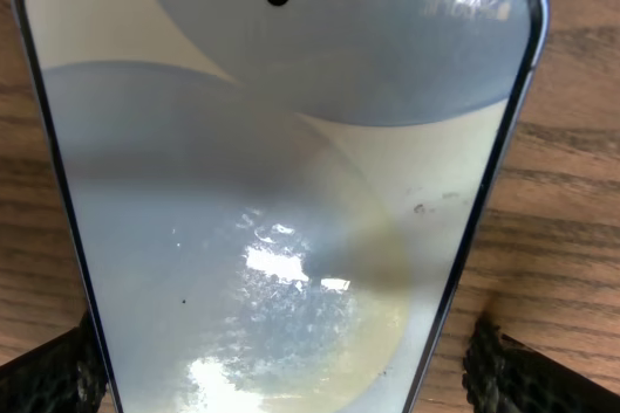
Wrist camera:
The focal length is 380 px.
Q: I need the distance between the fingertips and the phone. (in centimeters)
A: Roughly 5.7cm
